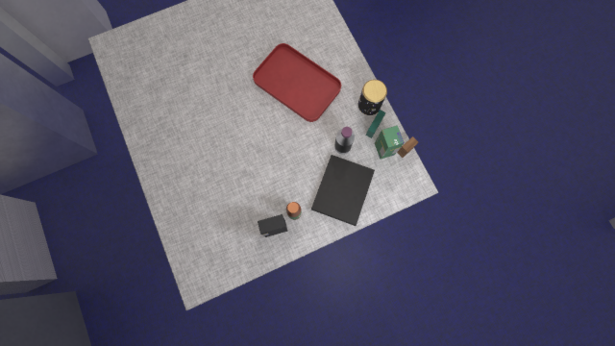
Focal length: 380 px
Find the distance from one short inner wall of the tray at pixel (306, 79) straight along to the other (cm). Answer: 25.7
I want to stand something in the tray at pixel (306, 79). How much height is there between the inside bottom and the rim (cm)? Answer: 1.9
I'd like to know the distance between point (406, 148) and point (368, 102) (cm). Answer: 17.9
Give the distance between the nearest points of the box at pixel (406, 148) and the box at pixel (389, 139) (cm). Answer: 1.0
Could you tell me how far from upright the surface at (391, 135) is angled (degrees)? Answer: 90
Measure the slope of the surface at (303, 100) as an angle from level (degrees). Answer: 0
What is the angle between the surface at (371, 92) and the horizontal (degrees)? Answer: 1
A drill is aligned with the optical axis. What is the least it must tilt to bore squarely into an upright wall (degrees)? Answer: 76
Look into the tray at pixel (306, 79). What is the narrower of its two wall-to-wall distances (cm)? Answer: 16.8
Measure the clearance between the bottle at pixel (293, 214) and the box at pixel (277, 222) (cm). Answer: 1.4
